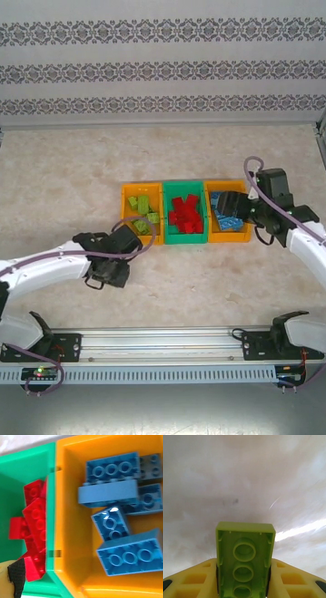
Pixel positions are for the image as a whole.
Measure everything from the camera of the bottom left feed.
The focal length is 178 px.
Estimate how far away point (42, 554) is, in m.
0.216
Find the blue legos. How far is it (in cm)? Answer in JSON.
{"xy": [128, 556], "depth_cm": 17.4}
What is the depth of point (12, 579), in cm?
8.3
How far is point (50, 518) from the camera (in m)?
0.184
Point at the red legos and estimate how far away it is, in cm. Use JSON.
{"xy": [36, 518], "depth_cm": 22.8}
